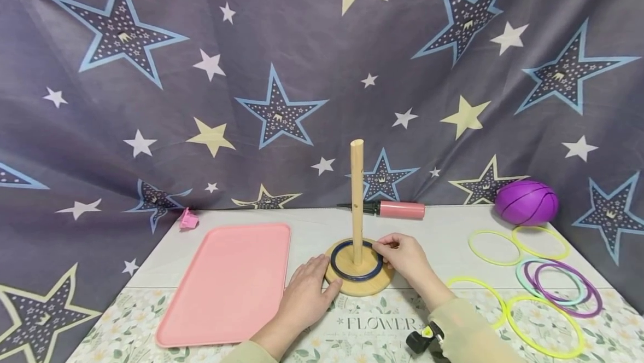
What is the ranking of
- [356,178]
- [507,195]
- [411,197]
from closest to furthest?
[356,178], [507,195], [411,197]

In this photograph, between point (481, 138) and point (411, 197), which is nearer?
point (481, 138)

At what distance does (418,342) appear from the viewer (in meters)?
0.409

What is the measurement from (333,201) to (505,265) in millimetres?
442

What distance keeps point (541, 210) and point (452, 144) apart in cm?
25.5

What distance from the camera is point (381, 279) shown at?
0.543 m

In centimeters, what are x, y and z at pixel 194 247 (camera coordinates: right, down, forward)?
(-31.7, 18.3, 68.0)

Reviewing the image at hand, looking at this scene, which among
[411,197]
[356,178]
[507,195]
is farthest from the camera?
[411,197]

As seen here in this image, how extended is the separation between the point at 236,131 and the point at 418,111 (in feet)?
1.397

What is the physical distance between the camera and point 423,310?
49.1cm

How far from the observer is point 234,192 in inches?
28.77

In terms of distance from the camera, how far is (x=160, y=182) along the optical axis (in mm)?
652

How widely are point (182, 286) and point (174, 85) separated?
469mm

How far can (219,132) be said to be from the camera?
24.75 inches

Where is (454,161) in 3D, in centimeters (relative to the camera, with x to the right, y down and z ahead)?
(34.5, -5.7, 66.9)

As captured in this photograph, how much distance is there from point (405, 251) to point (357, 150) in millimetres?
258

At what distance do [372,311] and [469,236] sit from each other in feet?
1.040

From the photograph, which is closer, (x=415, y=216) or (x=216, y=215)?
(x=415, y=216)

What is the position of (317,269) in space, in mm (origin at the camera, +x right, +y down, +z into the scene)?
(-9, 197, 541)

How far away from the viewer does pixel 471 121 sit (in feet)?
1.942

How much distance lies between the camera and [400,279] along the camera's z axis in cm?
54.1

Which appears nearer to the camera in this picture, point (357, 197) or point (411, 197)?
point (357, 197)

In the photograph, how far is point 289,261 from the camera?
0.611m
